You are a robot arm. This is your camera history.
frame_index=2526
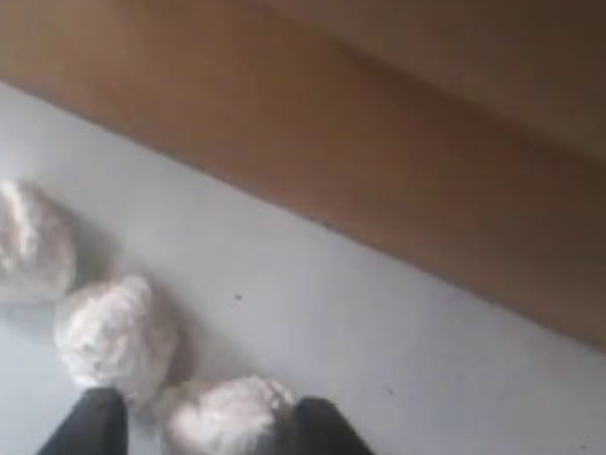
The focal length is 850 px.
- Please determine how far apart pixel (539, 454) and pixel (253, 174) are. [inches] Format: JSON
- {"estimate_in": 3}
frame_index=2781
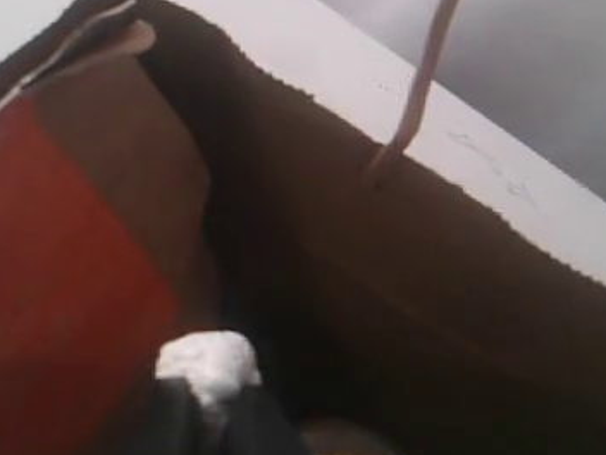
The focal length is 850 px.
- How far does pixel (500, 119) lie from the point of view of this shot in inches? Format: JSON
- {"estimate_in": 27}
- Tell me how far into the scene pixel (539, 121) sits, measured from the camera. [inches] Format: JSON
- {"estimate_in": 26}
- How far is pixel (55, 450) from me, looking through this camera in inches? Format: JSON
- {"estimate_in": 7}
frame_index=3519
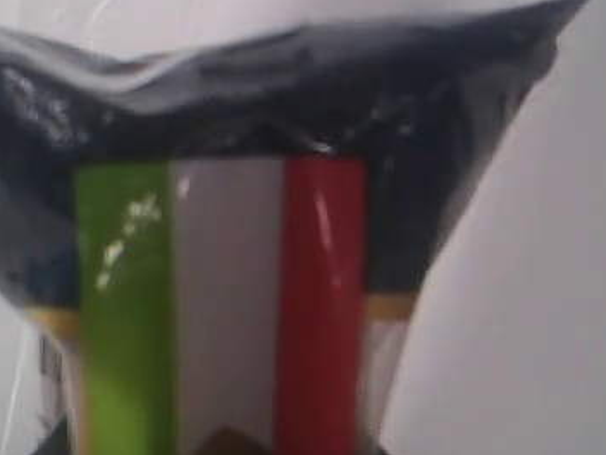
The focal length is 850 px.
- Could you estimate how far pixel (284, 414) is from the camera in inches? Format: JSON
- {"estimate_in": 3}
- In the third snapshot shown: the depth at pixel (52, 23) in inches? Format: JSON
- {"estimate_in": 24}
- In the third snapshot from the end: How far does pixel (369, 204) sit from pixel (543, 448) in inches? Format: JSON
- {"estimate_in": 2}
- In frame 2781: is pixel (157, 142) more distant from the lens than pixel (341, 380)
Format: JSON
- {"estimate": false}
